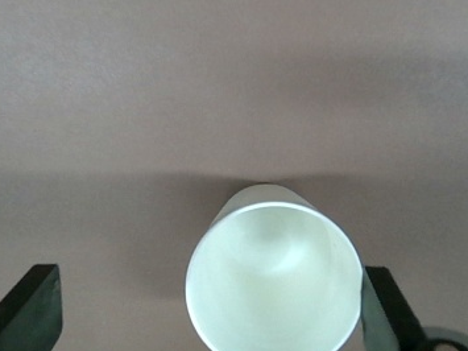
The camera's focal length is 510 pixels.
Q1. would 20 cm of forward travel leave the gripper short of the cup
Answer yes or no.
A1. No.

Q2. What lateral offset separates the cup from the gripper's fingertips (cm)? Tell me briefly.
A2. Around 2.9 cm to the right.

